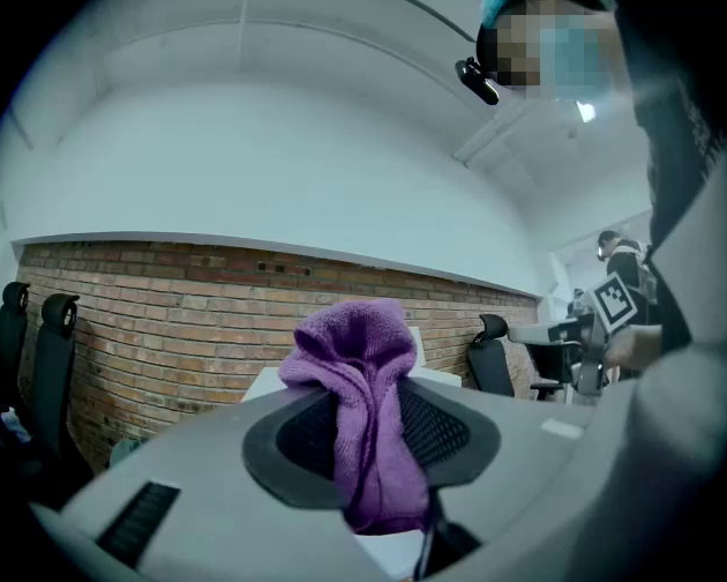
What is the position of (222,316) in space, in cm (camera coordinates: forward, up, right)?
(57.0, -10.1, -55.0)

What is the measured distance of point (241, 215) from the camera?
0.55m

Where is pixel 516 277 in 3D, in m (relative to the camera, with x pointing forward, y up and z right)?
(1.391, 0.133, 1.501)

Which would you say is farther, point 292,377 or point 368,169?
point 368,169

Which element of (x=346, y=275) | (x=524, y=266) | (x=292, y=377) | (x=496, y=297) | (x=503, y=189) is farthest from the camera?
(x=503, y=189)

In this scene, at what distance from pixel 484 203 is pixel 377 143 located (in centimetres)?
118.7

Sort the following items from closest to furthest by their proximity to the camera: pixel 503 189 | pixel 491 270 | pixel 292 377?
pixel 292 377 < pixel 491 270 < pixel 503 189

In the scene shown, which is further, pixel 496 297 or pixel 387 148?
pixel 496 297

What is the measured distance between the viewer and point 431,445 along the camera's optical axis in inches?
2.63

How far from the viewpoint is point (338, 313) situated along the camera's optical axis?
0.334 ft

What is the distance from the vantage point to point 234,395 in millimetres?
521

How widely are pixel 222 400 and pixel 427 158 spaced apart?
1.92 metres

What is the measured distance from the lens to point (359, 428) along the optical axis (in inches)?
3.36

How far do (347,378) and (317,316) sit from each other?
0.04 m

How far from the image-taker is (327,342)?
3.81 inches

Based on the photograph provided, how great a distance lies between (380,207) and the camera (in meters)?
0.82

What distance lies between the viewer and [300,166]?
683mm

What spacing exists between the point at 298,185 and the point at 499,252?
1.62 meters

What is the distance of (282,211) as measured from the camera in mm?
613

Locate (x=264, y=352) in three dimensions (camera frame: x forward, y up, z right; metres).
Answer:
(0.610, -0.241, -0.385)

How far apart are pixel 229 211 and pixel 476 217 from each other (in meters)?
1.64

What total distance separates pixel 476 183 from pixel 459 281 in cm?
123.5

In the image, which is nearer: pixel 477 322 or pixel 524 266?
pixel 477 322
